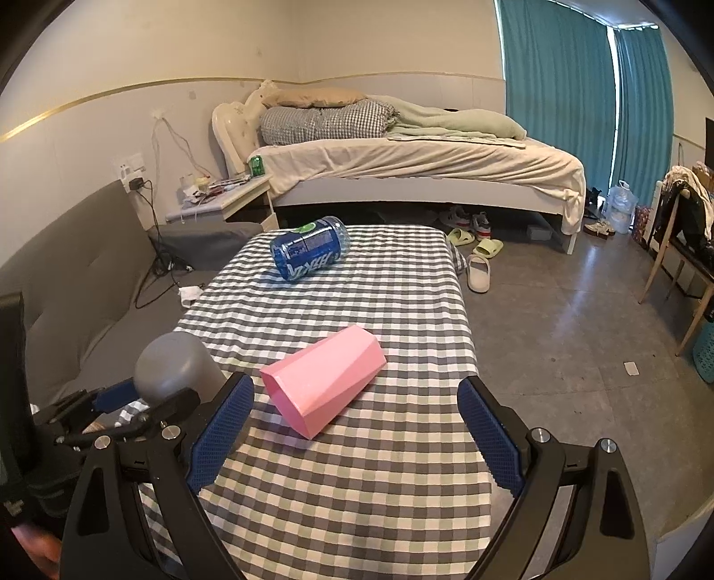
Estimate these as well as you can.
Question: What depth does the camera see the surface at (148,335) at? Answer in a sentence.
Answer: The camera is 62.5 centimeters from the surface at (148,335).

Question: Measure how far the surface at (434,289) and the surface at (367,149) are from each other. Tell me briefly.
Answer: Roughly 117.9 centimeters in a straight line.

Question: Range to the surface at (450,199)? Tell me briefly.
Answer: 129.7 centimeters or so.

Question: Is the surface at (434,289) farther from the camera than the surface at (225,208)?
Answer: no

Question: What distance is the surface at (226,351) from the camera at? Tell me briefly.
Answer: 29.6 centimeters.

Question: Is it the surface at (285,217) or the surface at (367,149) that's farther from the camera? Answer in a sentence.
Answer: The surface at (285,217) sits farther back.

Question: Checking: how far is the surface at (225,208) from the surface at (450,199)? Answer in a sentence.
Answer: That's roughly 108.3 centimeters.

